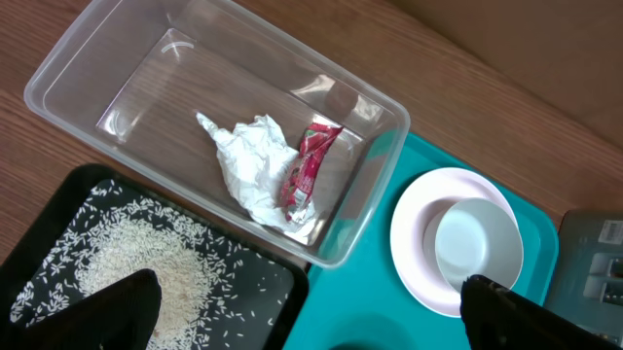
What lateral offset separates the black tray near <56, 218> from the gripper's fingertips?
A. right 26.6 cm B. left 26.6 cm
B. left 26.6 cm
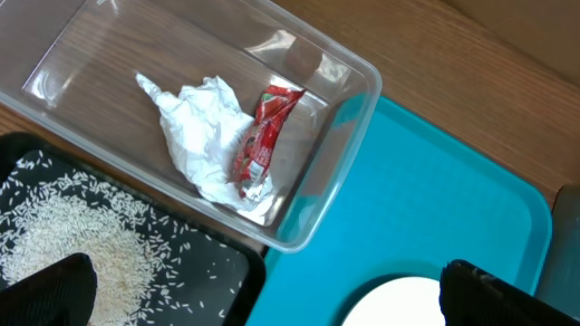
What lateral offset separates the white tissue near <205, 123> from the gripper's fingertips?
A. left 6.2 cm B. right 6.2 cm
A. left 6.2 cm
